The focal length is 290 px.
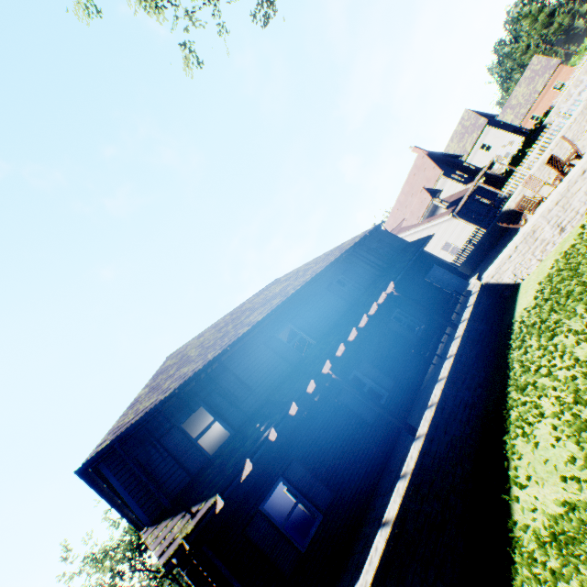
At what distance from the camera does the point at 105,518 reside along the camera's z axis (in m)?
38.0

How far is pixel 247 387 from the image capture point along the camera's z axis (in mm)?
10766

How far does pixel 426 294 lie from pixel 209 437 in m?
14.1

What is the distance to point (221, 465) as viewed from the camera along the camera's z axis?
834 centimetres

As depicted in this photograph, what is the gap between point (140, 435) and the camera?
901 cm

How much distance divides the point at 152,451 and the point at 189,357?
5040 mm

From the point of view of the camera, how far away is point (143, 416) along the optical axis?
8.98m

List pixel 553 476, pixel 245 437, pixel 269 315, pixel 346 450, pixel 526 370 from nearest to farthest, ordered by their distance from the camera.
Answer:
pixel 553 476
pixel 526 370
pixel 245 437
pixel 346 450
pixel 269 315

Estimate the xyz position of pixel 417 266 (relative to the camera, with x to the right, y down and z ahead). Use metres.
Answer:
(7.97, -1.74, 18.83)

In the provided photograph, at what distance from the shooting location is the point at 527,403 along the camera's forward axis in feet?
15.9

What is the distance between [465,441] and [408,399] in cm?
659

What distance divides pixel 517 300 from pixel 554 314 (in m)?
2.46

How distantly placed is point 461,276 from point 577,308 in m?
15.0

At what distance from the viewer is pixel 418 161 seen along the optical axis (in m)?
37.6

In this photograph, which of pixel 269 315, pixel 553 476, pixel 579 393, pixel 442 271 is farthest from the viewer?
pixel 442 271

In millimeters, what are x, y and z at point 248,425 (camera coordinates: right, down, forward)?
(-1482, 4295, 9578)

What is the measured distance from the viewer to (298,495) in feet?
28.4

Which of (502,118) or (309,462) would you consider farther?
(502,118)

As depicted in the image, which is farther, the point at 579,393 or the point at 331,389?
the point at 331,389

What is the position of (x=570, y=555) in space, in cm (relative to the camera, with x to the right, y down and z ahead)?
(284, 268, 300)

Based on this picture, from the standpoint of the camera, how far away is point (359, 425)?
1058cm

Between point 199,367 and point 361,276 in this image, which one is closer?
point 199,367

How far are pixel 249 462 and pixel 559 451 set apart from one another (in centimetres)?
515
